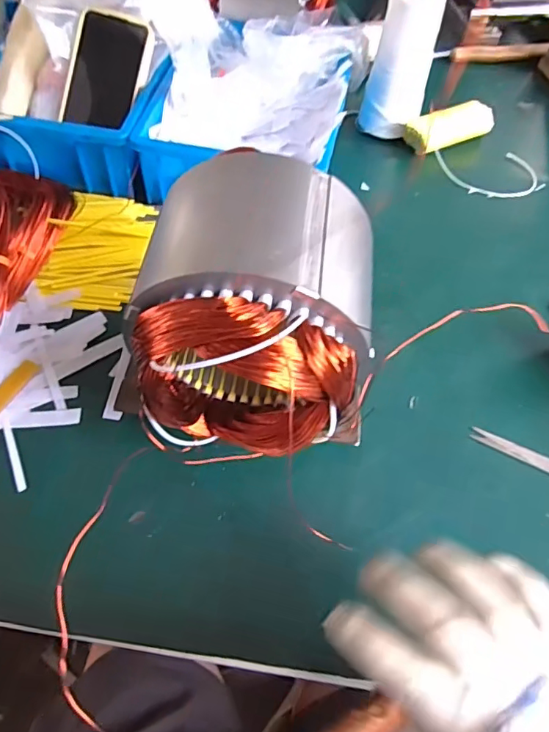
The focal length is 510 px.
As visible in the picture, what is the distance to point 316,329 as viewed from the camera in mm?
284

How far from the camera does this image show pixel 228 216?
33.6 cm

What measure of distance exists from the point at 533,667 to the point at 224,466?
240 mm

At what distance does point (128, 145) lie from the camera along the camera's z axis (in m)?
0.525

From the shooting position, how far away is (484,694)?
239mm

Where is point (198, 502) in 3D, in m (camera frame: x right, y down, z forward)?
(-0.060, 0.108, 0.397)

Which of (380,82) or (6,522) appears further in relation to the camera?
(380,82)

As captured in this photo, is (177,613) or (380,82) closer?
(177,613)

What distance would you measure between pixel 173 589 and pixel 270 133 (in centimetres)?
46.3

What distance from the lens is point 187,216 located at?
0.330m

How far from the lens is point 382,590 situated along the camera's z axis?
266 mm

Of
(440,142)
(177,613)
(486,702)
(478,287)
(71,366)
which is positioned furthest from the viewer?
(440,142)

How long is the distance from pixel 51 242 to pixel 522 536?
50.4 centimetres

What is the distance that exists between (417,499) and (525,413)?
0.140 meters

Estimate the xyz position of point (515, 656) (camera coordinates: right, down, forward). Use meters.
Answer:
(0.118, 0.143, 0.248)

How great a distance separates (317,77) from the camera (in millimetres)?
600

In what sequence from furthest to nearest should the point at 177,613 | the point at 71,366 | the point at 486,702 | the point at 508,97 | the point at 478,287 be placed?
the point at 508,97
the point at 478,287
the point at 71,366
the point at 177,613
the point at 486,702

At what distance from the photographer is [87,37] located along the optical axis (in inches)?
21.93

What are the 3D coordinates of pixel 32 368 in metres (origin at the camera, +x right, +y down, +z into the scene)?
(-0.215, 0.003, 0.449)

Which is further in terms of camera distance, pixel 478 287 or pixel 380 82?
pixel 380 82

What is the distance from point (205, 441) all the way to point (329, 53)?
0.493m

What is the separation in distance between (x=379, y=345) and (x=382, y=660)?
29.7 centimetres

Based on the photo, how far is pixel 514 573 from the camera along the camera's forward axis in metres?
0.267
